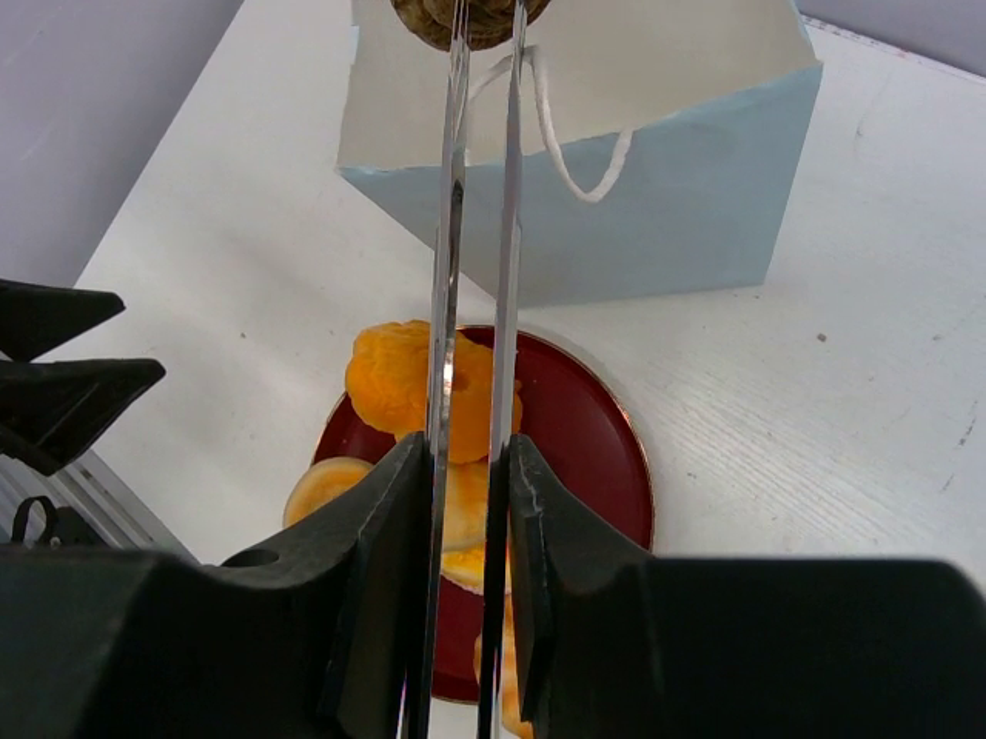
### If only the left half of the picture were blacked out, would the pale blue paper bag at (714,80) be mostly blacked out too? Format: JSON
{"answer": "no"}

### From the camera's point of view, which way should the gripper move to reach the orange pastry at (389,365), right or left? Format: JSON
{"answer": "left"}

